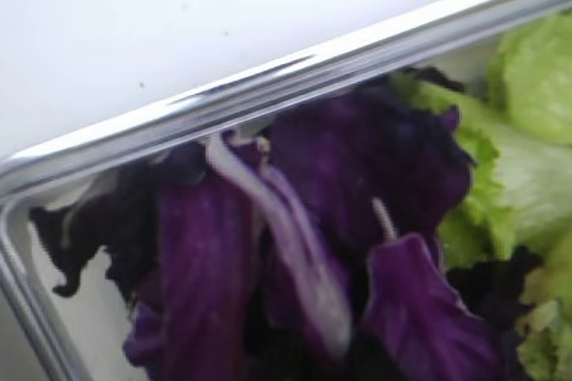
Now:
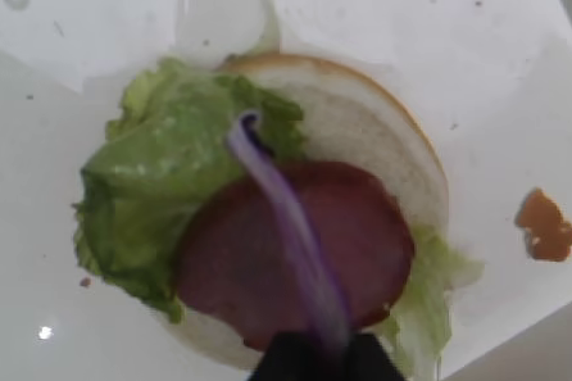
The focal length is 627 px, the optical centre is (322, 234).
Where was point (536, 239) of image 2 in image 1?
out of view
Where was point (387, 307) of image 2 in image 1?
out of view
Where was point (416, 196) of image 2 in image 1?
out of view
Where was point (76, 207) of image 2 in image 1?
out of view
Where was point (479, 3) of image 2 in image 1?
out of view
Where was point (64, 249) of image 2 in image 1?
out of view
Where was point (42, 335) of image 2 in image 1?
out of view
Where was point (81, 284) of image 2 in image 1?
out of view
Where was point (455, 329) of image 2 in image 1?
out of view
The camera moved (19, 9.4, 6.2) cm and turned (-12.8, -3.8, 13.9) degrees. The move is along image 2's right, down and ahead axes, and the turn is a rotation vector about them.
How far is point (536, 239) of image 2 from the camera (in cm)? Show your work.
In image 1: out of view, so can't triangulate
Depth by eye ≈ 19.9 cm
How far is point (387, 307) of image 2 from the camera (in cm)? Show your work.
In image 1: out of view, so can't triangulate
Depth by eye ≈ 16.9 cm
